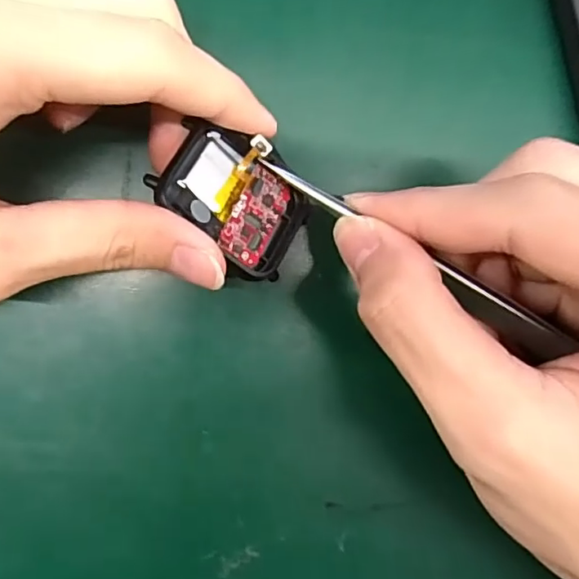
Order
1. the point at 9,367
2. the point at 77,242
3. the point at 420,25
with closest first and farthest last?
the point at 77,242 → the point at 9,367 → the point at 420,25

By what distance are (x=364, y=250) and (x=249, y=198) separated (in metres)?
0.037

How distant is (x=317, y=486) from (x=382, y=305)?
7.8 centimetres

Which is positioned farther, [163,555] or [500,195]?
[163,555]

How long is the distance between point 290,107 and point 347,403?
0.326ft

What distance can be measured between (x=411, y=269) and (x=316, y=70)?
0.080 meters

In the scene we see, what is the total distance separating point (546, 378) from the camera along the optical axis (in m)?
0.137

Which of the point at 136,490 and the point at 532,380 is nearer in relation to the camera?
the point at 532,380

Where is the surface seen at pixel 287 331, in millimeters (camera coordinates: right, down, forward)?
(-2, 14, 186)

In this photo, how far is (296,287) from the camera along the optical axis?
0.187 meters

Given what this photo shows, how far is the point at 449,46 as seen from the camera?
0.612ft

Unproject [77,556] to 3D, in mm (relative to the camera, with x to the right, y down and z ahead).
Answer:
(-70, 88, 172)

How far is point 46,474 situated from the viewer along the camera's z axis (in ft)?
0.550

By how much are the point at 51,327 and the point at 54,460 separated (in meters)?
0.043

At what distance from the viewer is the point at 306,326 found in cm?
18.7

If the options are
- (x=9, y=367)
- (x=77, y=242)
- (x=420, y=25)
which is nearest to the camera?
(x=77, y=242)

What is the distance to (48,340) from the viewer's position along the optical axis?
16.6cm

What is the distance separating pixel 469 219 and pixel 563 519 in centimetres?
7.0

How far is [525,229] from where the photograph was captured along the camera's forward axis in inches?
5.18

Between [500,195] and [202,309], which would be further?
[202,309]

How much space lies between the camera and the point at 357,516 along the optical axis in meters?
0.191

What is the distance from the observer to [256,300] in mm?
183

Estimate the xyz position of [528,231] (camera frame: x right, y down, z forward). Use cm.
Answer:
(5.1, -1.3, 13.1)
